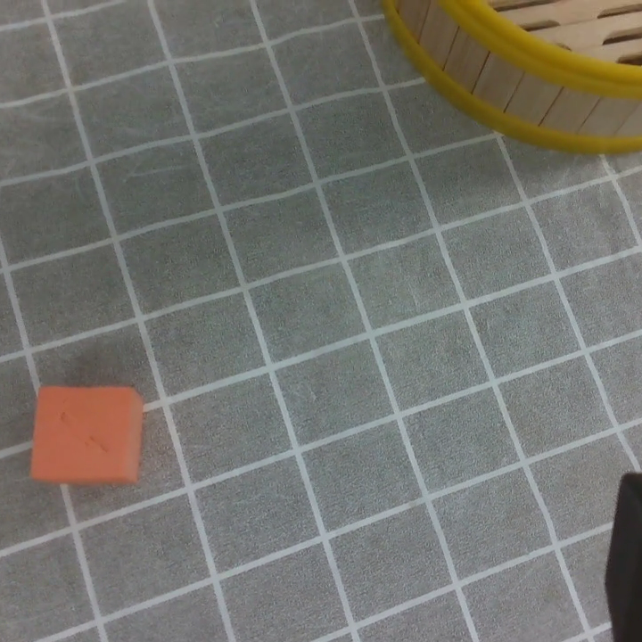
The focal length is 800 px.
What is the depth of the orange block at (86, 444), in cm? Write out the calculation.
True size ≈ 3.6 cm
Opposite edges: (86, 483), (88, 388)
Size in the image = sqrt((88 - 86)^2 + (483 - 388)^2) = 95 px
Depth = focal length * true size / size in the image = 800 * 3.6 / 95 = 30.3 cm
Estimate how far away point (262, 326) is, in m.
0.36
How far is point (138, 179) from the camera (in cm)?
37.4
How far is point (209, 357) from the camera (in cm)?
35.7
